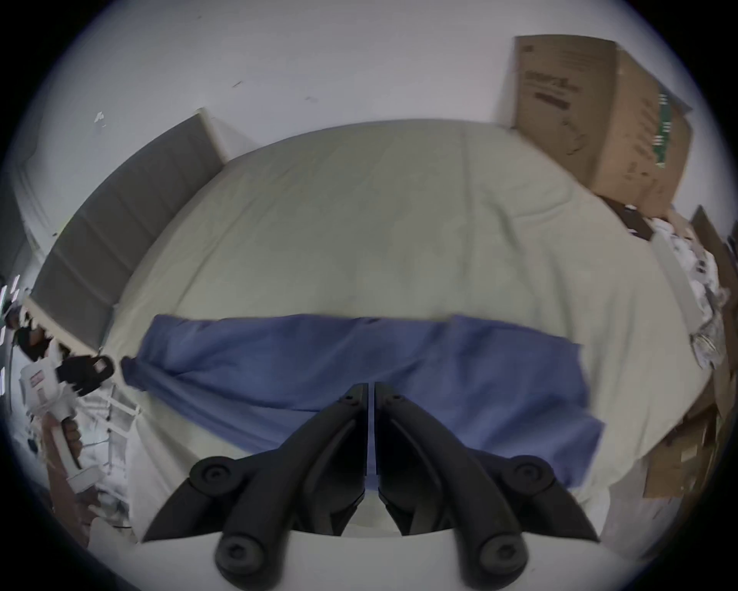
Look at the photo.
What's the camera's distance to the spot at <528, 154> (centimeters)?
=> 44.2 centimeters
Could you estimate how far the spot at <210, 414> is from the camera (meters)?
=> 0.186 meters
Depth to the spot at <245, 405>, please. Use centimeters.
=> 19.2 centimeters
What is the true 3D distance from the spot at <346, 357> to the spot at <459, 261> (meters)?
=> 0.181 meters
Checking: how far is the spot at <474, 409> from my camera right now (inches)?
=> 6.2 inches
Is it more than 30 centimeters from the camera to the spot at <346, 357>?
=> no
